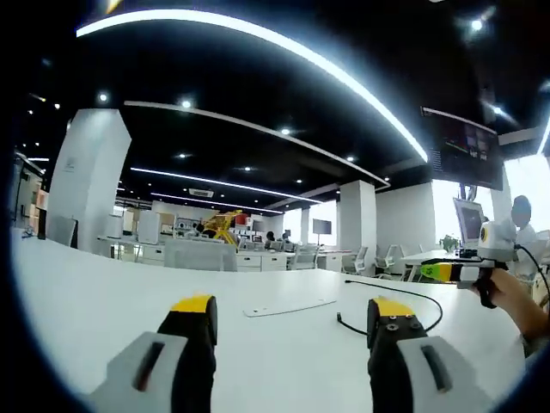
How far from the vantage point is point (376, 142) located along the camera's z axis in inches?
120.98

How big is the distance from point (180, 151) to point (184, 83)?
7.075 ft

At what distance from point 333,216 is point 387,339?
21.456ft

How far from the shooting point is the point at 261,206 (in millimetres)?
6245

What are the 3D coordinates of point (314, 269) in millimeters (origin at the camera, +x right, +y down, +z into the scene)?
(181, 413, 1236)

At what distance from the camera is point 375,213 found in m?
4.518

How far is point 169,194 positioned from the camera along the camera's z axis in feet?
16.883

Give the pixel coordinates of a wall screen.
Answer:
(464, 149)

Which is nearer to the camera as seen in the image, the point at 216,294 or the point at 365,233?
the point at 216,294

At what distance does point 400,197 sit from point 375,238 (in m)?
1.580

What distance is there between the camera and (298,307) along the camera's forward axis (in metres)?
0.473

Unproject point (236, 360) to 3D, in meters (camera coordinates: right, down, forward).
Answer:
(-0.080, 0.230, 0.201)

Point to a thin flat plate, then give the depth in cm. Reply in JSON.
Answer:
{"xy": [288, 308], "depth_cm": 46.1}

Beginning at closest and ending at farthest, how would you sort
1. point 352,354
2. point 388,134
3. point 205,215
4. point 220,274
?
point 352,354
point 220,274
point 388,134
point 205,215

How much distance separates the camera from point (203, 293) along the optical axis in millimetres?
505

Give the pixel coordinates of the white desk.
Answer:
(103, 301)

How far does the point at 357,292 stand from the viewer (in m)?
0.627

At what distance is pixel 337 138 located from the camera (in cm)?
318.2

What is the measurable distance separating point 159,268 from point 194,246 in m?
0.266

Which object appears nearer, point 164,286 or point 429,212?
point 164,286
